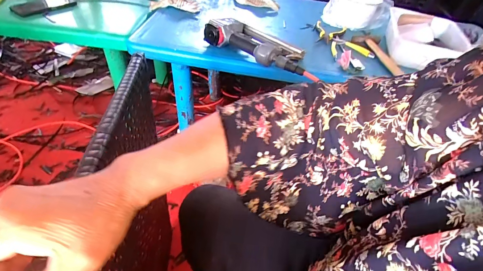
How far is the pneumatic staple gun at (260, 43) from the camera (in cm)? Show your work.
Opposite edges: (204, 31), (305, 70)
True span ≈ 28.8 cm
Span in pixels = √((305 − 204)² + (70 − 31)²) = 108 px
Focal length ≈ 270 px
Distance from the camera = focal length × true span ÷ span in pixels = 270 × 28.8 ÷ 108 = 72.0 cm
